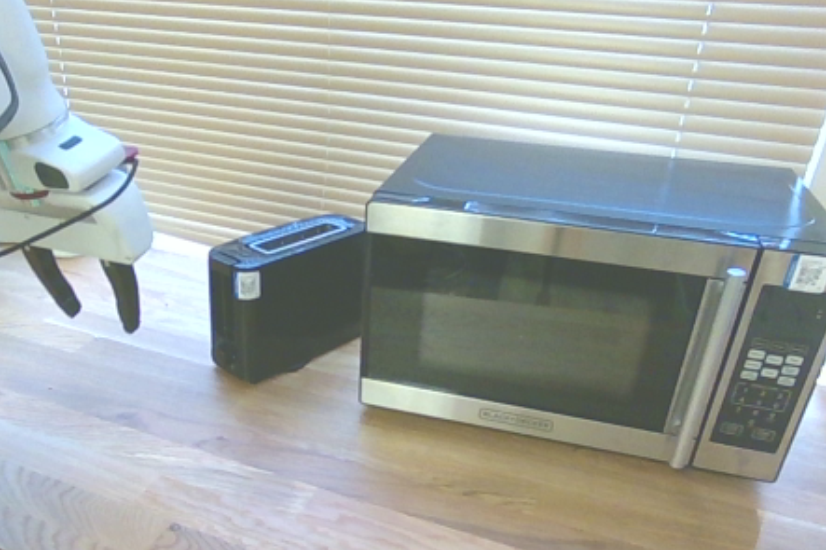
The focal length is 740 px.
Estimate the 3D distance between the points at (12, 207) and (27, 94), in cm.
13.6
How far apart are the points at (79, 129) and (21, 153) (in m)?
0.056
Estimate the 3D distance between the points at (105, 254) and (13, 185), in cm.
9.4
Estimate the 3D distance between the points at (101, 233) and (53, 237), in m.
0.069
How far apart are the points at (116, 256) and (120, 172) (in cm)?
7.4
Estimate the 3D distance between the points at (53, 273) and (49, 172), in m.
0.167
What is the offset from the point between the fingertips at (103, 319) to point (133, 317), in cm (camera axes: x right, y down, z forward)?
4.0, 0.0, -3.4
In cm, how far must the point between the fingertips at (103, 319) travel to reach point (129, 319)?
5.4
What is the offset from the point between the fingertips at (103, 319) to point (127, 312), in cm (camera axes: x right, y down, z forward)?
3.8, -0.5, -4.6
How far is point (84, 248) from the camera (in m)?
0.677
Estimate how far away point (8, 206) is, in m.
0.697
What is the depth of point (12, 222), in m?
0.707
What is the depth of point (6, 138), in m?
0.602
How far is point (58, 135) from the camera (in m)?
0.621
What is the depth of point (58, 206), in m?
0.659
